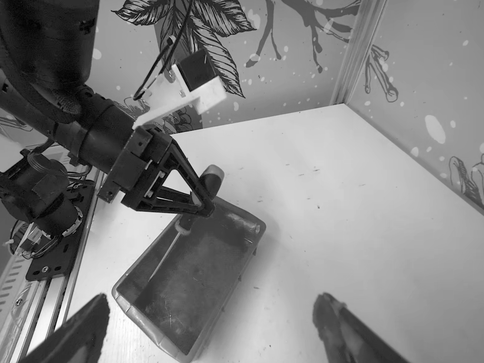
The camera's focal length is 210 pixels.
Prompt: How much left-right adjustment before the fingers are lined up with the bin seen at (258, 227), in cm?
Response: 7.1 cm to the right

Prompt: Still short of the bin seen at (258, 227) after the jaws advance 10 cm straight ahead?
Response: Yes

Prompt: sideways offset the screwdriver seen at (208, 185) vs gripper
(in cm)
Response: 0.3 cm to the left

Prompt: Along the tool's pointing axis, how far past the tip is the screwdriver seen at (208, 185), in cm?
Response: 13.7 cm

